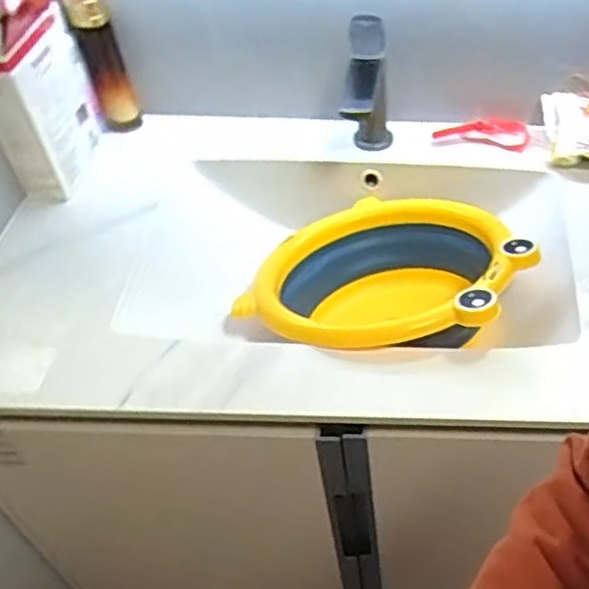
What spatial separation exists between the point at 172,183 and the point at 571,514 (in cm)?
75.8

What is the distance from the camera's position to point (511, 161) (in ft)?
3.02

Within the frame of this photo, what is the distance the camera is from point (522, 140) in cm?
93.6

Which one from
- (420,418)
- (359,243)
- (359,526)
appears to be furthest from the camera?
(359,243)

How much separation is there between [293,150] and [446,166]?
204mm

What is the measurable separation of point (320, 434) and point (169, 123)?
57.0cm

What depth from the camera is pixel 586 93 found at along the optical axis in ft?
2.98

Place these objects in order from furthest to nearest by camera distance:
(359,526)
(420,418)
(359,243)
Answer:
1. (359,243)
2. (359,526)
3. (420,418)

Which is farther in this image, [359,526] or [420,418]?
[359,526]

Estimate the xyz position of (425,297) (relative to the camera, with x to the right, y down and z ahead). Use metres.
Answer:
(0.179, 0.005, 0.918)

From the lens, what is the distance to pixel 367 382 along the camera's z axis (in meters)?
0.66

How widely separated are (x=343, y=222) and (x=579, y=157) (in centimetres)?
31.3

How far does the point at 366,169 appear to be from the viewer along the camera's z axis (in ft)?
3.13

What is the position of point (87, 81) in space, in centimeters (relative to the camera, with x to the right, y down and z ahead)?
(-24.3, -26.1, 99.3)

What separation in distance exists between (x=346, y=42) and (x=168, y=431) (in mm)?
490

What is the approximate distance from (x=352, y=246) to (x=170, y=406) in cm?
34.9

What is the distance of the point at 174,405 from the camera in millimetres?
679

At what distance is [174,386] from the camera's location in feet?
2.28

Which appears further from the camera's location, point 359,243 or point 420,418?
point 359,243

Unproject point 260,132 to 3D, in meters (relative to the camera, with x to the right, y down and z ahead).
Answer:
(-0.034, -0.217, 1.018)

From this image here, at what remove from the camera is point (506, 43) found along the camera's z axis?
0.85 meters

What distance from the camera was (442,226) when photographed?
88.7 centimetres
